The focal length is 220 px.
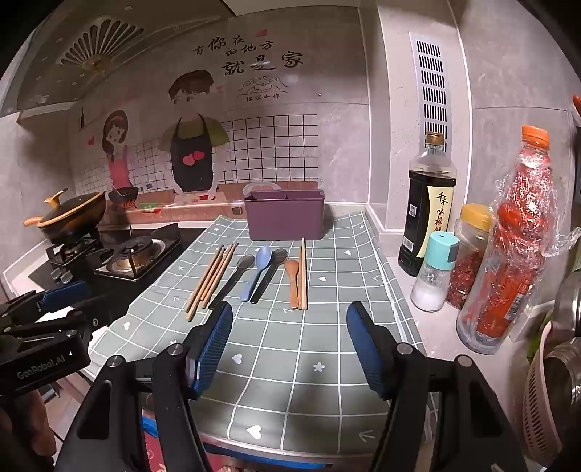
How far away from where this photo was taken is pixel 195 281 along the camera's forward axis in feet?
1.319

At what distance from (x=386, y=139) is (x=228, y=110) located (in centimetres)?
44.3

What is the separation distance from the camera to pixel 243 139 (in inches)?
23.11

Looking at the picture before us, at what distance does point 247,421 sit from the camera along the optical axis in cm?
16.8

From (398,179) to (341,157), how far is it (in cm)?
22.4

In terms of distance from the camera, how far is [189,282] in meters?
0.397

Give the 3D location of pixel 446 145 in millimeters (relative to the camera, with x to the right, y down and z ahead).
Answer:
(319, -204, 338)

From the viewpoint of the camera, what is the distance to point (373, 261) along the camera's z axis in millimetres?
423

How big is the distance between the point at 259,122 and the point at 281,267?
1.349ft

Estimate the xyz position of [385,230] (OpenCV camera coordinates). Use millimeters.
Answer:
(205, -35, 446)

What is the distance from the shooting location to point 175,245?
0.534m

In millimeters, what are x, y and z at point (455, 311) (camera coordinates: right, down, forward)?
(272, 107, 282)

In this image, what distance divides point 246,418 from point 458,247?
1.102ft

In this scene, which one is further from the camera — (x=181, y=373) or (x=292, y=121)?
(x=292, y=121)

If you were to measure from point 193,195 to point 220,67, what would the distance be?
1.409ft

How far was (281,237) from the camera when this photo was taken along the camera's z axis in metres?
0.544

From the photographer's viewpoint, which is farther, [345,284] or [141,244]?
[141,244]

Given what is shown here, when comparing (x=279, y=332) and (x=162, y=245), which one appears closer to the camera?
(x=279, y=332)

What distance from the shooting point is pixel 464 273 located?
27.1cm

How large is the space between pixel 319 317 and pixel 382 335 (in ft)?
0.768

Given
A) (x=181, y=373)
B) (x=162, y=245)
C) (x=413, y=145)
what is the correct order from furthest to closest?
1. (x=162, y=245)
2. (x=413, y=145)
3. (x=181, y=373)

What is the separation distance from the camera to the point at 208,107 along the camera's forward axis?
1.803ft

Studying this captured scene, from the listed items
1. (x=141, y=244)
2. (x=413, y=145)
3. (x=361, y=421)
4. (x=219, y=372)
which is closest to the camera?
(x=361, y=421)
